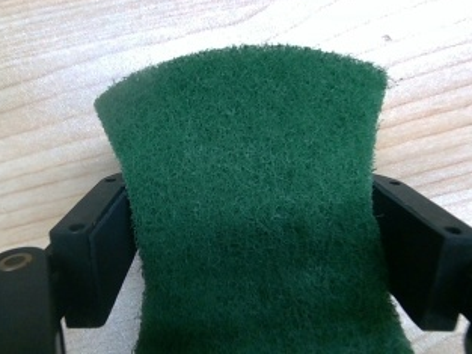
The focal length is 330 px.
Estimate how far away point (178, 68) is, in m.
0.068
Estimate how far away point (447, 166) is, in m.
0.108
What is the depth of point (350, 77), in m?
0.069
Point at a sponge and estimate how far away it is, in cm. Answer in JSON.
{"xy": [237, 124], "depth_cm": 6.8}
